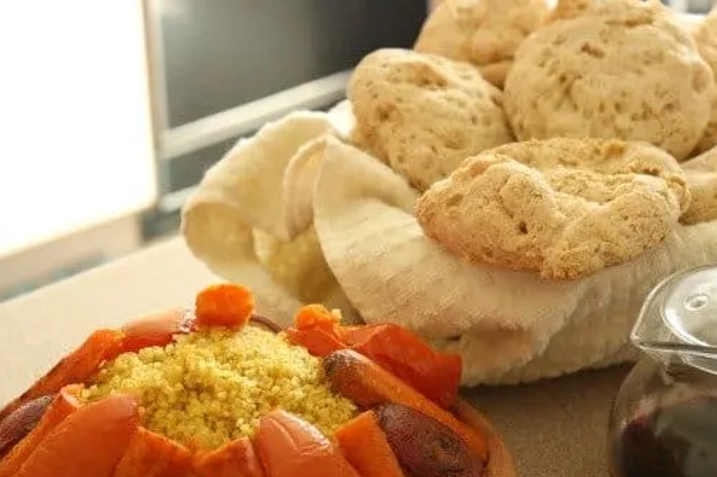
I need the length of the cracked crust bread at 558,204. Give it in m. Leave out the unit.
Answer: 0.111
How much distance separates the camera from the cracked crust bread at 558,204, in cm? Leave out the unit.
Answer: 76.2
